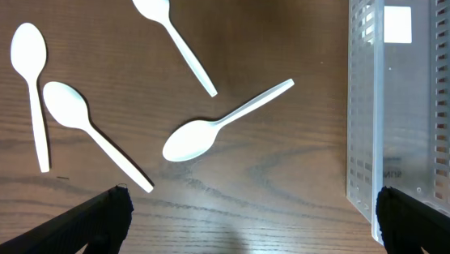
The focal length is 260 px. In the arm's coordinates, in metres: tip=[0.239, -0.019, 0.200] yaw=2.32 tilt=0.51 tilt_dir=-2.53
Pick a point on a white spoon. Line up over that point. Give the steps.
White spoon: at (65, 101)
Where the gripper would land: (237, 146)
Offset right in the image ≈ -0.195 m
Offset up in the image ≈ 0.050 m
Image right, in the arm's axes = (cos(yaw), sin(yaw)) = (cos(2.32), sin(2.32)) = (-0.681, 0.732)
Image up, in the arm's axes = (-sin(yaw), cos(yaw)) = (-0.732, -0.681)
Move = offset right * image right + offset up * image up = -0.195 * (-0.681, 0.732) + 0.050 * (-0.732, -0.681) = (0.096, -0.177) m
New position = tip + move = (0.239, -0.019) + (0.096, -0.177) = (0.335, -0.196) m
Distance to move = sqrt(0.096^2 + (-0.177)^2) = 0.201 m
Lined up to begin with (within 0.02 m)? 0.201 >= 0.02, so no
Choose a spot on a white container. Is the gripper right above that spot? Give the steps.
White container: at (428, 68)
Where the gripper would land: (237, 146)
Offset right in the image ≈ 0.235 m
Offset up in the image ≈ 0.096 m
Image right, in the arm's axes = (cos(yaw), sin(yaw)) = (cos(2.32), sin(2.32)) = (-0.681, 0.732)
Image up, in the arm's axes = (-sin(yaw), cos(yaw)) = (-0.732, -0.681)
Move = offset right * image right + offset up * image up = 0.235 * (-0.681, 0.732) + 0.096 * (-0.732, -0.681) = (-0.230, 0.107) m
New position = tip + move = (0.239, -0.019) + (-0.230, 0.107) = (0.009, 0.088) m
Distance to move = sqrt((-0.230)^2 + 0.107^2) = 0.254 m
Lined up (within 0.02 m)? 0.254 >= 0.02, so no
